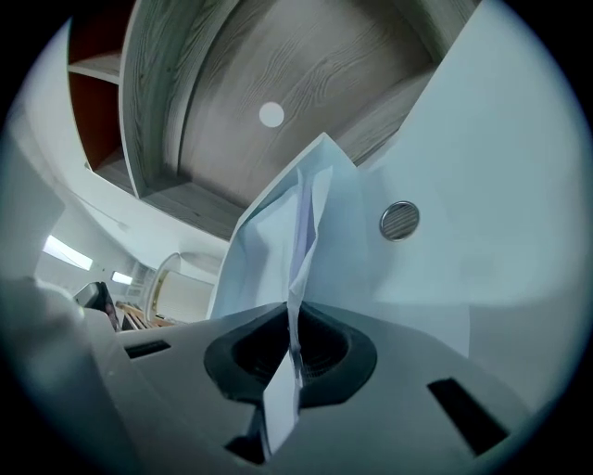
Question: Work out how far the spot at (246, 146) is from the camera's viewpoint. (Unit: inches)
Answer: It's roughly 10.6 inches from the lens.

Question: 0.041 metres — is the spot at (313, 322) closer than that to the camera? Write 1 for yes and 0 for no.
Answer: 0

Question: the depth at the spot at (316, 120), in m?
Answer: About 0.215 metres from the camera.

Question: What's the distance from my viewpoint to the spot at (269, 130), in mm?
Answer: Maybe 239 millimetres.

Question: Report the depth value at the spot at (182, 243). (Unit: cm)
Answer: I'd estimate 85.6 centimetres.

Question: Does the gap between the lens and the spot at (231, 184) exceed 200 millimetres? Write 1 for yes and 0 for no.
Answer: 1

